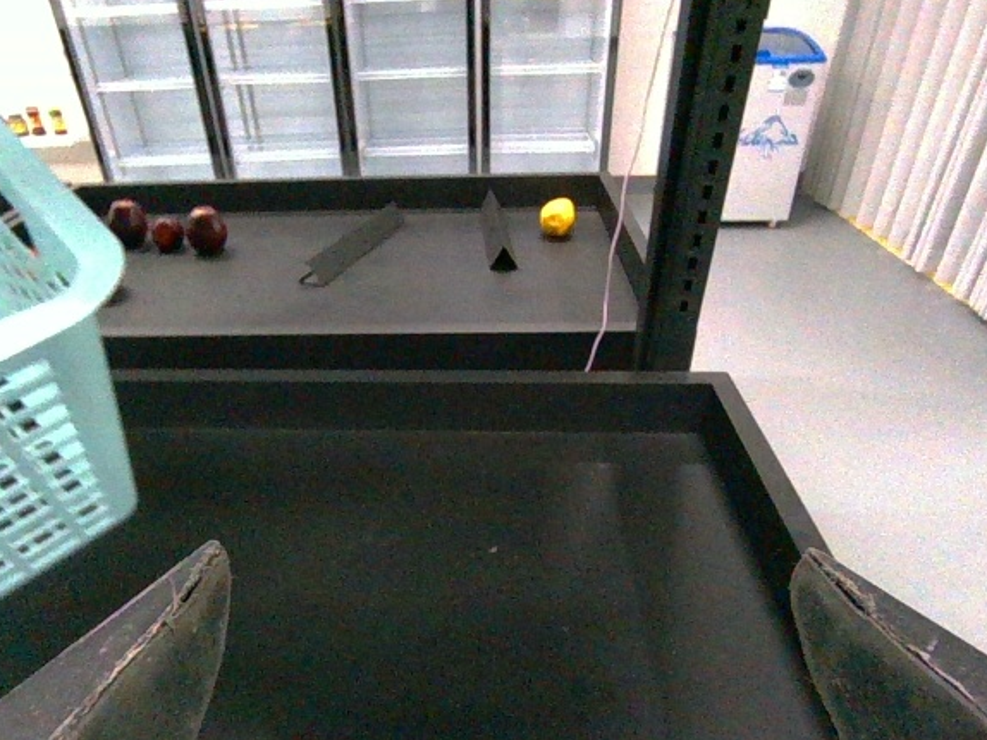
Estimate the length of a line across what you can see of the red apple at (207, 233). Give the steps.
Physical span ≈ 9.3 cm
Endpoints: (195, 208), (218, 254)
Apparent span = √((218 - 195)² + (254 - 208)²) = 51 px
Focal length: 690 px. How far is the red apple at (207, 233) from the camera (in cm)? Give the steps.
Depth = focal length × physical span / apparent span = 690 × 9.3 / 51 = 125.8 cm
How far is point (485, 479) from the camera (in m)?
0.744
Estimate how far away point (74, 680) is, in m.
0.070
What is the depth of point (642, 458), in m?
0.768
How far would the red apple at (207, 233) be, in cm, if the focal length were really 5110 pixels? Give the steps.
Depth = focal length × physical span / apparent span = 5110 × 9.3 / 51 = 931.8 cm
